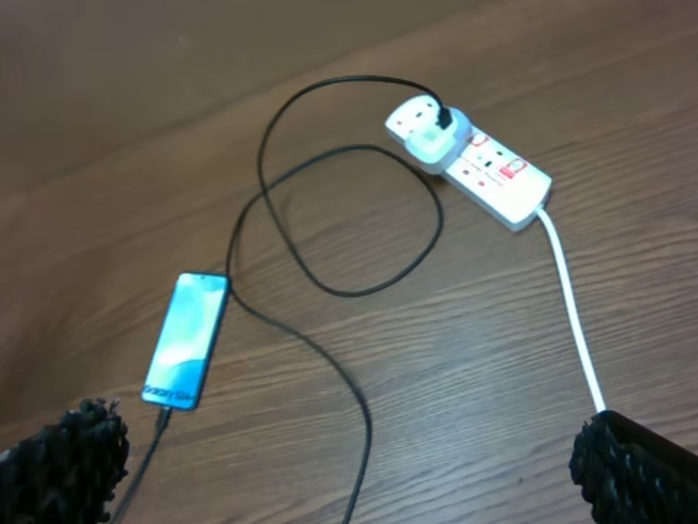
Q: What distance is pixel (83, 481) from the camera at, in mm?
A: 82 mm.
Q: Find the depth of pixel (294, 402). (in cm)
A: 49.6 cm.
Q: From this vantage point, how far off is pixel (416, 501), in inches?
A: 16.7 in.
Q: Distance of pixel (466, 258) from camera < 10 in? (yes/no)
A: No.
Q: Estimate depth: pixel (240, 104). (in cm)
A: 68.9 cm.
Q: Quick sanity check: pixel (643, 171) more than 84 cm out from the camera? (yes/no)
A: No.
